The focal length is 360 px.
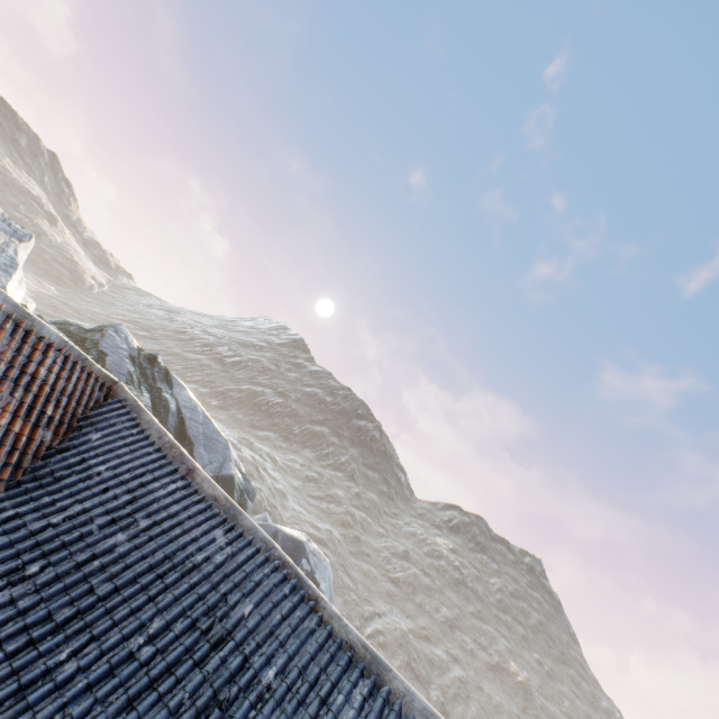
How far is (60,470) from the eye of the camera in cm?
545

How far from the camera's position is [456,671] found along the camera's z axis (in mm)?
44969

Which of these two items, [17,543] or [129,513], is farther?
[129,513]

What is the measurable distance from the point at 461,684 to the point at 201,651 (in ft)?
176

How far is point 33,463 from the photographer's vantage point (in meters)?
5.37

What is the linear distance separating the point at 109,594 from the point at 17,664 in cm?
87

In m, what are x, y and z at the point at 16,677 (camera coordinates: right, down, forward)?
(-3.32, 3.08, 3.48)

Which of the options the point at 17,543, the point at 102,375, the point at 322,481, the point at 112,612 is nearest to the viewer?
the point at 112,612

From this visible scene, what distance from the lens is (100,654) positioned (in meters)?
3.81

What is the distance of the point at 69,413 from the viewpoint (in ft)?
19.9

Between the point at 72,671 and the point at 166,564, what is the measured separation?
1278 millimetres

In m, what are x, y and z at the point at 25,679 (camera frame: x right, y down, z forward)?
(-3.22, 3.08, 3.46)

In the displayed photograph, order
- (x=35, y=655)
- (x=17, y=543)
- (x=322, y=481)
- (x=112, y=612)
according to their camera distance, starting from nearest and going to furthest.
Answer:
1. (x=35, y=655)
2. (x=112, y=612)
3. (x=17, y=543)
4. (x=322, y=481)

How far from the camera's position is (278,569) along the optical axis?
524cm

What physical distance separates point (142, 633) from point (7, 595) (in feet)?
4.90

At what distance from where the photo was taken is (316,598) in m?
5.02

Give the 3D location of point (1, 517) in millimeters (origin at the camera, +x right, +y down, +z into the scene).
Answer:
(-4576, 2019, 4598)

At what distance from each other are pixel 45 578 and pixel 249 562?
2.34 meters

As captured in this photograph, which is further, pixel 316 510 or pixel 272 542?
pixel 316 510

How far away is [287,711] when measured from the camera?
154 inches

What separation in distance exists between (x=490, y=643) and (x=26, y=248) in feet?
258

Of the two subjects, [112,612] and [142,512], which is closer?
[112,612]

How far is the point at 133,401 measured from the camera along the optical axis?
277 inches
